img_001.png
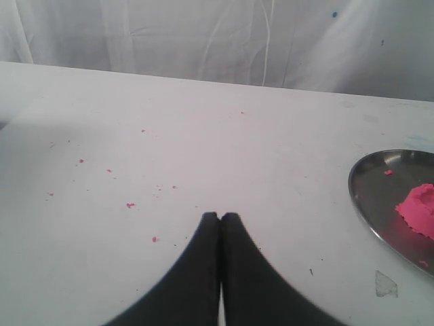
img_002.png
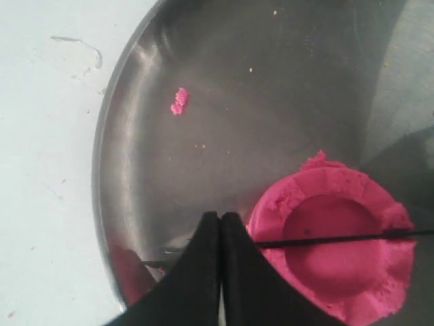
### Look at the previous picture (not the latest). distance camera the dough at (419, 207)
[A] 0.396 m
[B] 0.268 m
[A] 0.396 m

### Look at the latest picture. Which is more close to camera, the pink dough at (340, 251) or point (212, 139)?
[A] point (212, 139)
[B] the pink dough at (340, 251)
[B] the pink dough at (340, 251)

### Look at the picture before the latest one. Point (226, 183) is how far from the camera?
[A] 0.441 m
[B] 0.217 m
[A] 0.441 m

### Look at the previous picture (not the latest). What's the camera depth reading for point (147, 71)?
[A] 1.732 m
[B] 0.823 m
[B] 0.823 m

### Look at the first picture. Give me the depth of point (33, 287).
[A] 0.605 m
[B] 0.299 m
[B] 0.299 m

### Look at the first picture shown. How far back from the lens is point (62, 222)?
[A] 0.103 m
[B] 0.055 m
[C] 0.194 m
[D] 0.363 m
[D] 0.363 m

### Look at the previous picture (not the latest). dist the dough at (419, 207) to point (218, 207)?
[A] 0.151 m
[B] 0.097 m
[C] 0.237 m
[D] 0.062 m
[C] 0.237 m

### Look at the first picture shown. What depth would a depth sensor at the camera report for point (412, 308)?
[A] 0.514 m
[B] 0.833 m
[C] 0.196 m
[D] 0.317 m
[D] 0.317 m

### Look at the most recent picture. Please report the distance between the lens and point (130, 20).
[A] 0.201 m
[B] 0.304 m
[A] 0.201 m

